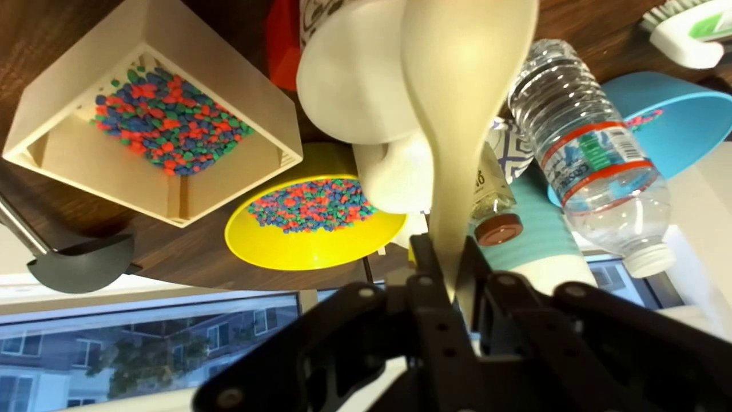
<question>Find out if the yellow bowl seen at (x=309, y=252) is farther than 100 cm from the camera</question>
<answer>no</answer>
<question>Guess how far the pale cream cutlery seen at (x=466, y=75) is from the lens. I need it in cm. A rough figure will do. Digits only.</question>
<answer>14</answer>
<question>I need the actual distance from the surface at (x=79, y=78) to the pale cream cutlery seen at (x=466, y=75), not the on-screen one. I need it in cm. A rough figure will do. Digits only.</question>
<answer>23</answer>
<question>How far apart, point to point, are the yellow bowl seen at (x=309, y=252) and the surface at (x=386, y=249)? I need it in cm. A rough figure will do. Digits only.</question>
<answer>16</answer>
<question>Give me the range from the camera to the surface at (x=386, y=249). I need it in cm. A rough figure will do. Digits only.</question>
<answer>61</answer>
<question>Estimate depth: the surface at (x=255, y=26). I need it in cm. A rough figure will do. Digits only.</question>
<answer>29</answer>
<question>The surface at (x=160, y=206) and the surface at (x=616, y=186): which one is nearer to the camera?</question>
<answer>surface at (x=616, y=186)</answer>
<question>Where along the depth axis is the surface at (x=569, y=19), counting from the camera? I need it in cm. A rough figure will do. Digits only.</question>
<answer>33</answer>
